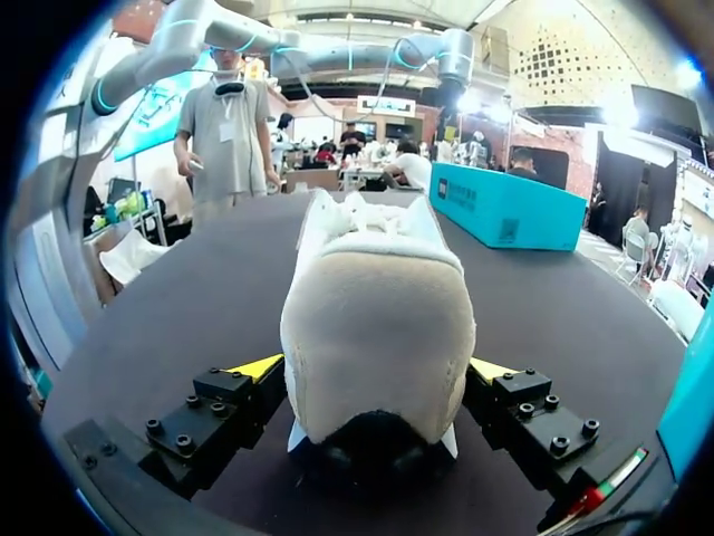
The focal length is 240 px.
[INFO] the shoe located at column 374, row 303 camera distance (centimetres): 7
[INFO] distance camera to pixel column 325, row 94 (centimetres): 534
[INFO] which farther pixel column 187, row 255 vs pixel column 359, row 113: pixel column 359, row 113
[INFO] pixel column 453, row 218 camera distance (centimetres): 54
